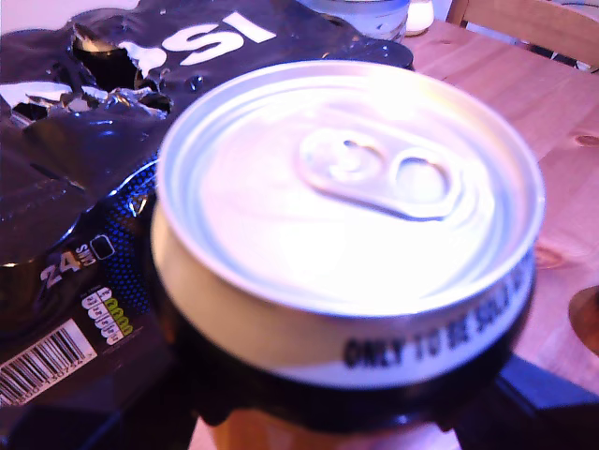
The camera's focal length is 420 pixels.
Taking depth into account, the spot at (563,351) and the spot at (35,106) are 38.0 cm apart.
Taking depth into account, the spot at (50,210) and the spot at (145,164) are 5.1 cm apart.
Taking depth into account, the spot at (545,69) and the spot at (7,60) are 59.8 cm apart.
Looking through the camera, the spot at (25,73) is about 29.8 cm away.
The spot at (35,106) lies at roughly 26.5 cm from the camera.
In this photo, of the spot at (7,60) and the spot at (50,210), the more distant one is the spot at (7,60).
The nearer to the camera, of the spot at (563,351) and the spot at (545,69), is the spot at (563,351).
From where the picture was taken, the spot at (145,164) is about 22.9 cm away.
